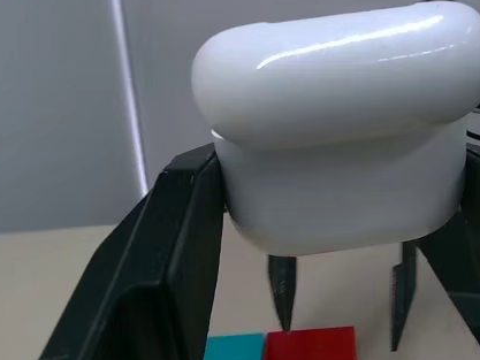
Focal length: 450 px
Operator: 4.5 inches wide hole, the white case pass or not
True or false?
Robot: true
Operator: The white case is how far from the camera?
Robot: That's 3.1 inches.
